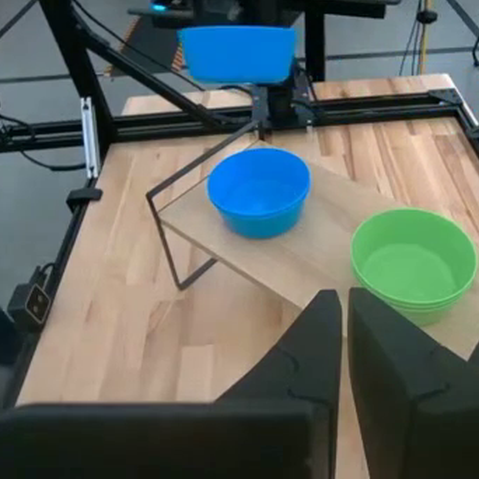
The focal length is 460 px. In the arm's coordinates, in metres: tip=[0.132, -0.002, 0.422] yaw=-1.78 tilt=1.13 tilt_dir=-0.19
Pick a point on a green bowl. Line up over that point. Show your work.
Green bowl: pixel (412, 247)
Spot straight below the gripper: below the image
Error right in the image ≈ 0.094 m
Error up in the image ≈ 0.261 m
Image right, in the arm's axes = (cos(yaw), sin(yaw)) = (cos(-1.78), sin(-1.78)) = (-0.208, -0.978)
Image up, in the arm's axes = (-sin(yaw), cos(yaw)) = (0.978, -0.208)
Move = error right * image right + error up * image up = 0.094 * (-0.208, -0.978) + 0.261 * (0.978, -0.208) = (0.236, -0.146) m
Target = tip + move = (0.132, -0.002) + (0.236, -0.146) = (0.368, -0.148) m
Length of the move = sqrt(0.236^2 + (-0.146)^2) = 0.278 m
Already lined up (within 0.02 m)? 0.278 >= 0.02, so no
